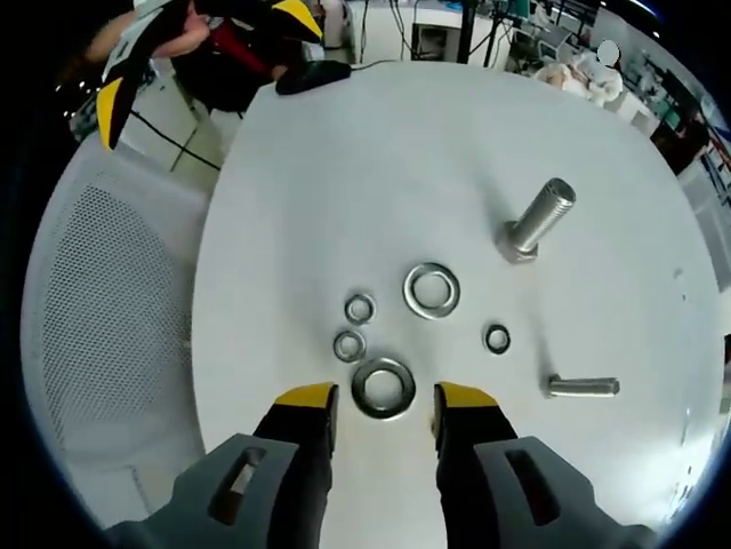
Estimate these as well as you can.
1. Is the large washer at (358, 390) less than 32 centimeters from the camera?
Yes
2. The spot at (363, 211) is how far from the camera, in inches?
6.8 inches or so.
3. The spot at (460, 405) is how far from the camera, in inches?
Estimated at 3.3 inches.
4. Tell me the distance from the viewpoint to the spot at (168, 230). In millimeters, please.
It's 160 millimeters away.
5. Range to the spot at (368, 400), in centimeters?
12.9 centimeters from the camera.
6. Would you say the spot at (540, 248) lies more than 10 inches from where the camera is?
No
